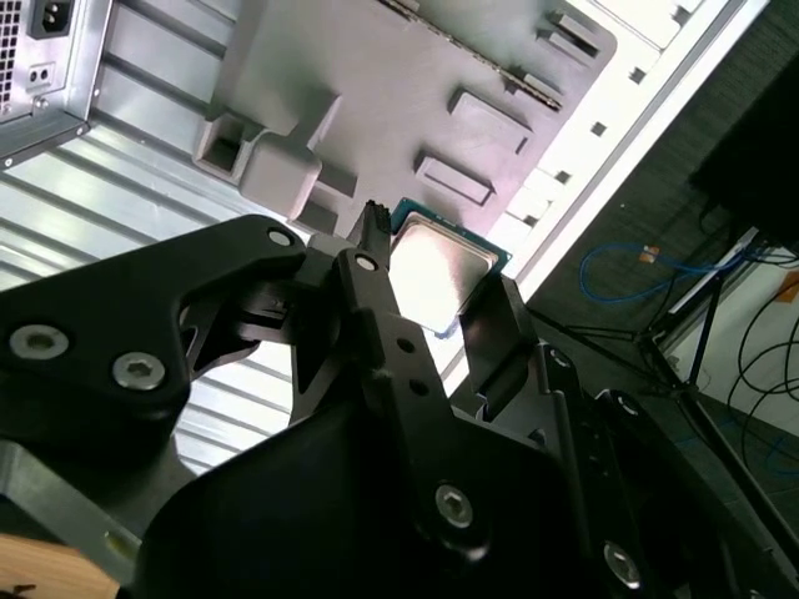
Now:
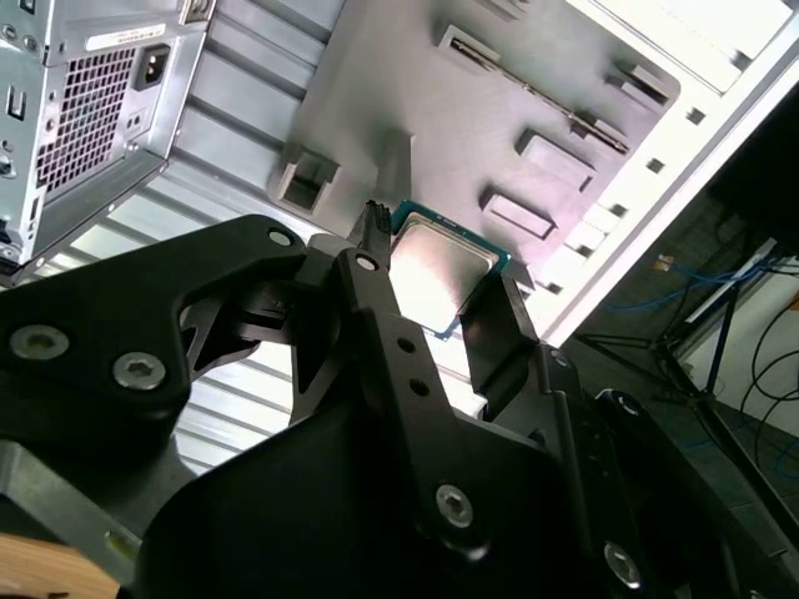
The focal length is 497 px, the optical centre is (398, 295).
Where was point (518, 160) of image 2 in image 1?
[451, 120]
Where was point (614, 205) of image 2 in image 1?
[560, 172]
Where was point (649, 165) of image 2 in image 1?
[593, 129]
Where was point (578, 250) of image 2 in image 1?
[525, 220]
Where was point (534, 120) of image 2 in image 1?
[467, 78]
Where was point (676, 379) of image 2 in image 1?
[661, 373]
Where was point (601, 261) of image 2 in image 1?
[546, 231]
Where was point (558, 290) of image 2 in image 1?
hidden
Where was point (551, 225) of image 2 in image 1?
[489, 190]
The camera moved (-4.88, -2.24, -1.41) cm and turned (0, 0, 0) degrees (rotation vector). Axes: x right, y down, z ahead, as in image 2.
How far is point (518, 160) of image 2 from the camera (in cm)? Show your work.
In image 1: (451, 120)
Lens distortion: small
Without the rotation = (451, 120) rotated by (0, 0, 0) degrees = (451, 120)
Shift in x = 451 − 518 = -67 px
Pixels from centre = 451 − 398 = 53 px
Depth = (focal length × move right − pixels from centre × move ahead) ÷ shift = (497 × (-4.88) − 53 × (-1.41)) ÷ (-67) = (-2425.36 − (-74.73)) ÷ (-67) = -2350.63 ÷ (-67) = 35.1 cm
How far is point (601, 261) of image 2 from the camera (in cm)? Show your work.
In image 1: (546, 231)
Lens distortion: small
Without the rotation = (546, 231) rotated by (0, 0, 0) degrees = (546, 231)
Shift in x = 546 − 601 = -55 px
Pixels from centre = 546 − 398 = 148 px
Depth = (focal length × move right − pixels from centre × move ahead) ÷ shift = (497 × (-4.88) − 148 × (-1.41)) ÷ (-55) = (-2425.36 − (-208.68)) ÷ (-55) = -2216.68 ÷ (-55) = 40.3 cm
